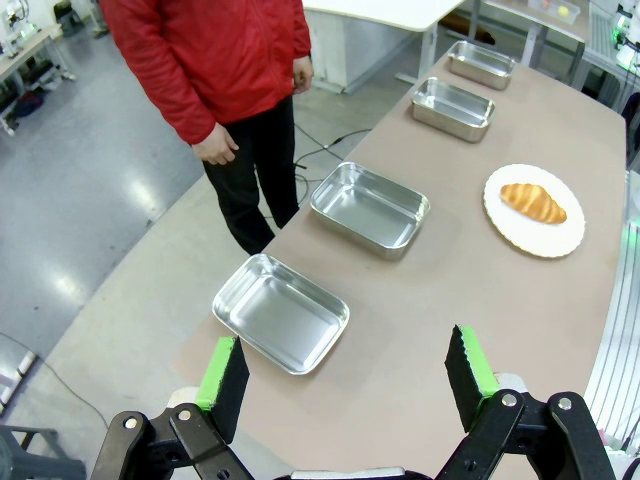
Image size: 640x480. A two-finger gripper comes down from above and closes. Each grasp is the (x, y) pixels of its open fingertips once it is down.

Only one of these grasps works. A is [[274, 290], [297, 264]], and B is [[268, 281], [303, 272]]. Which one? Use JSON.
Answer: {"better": "A", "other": "slips"}

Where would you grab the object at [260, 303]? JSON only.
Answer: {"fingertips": [[259, 364], [274, 343]]}

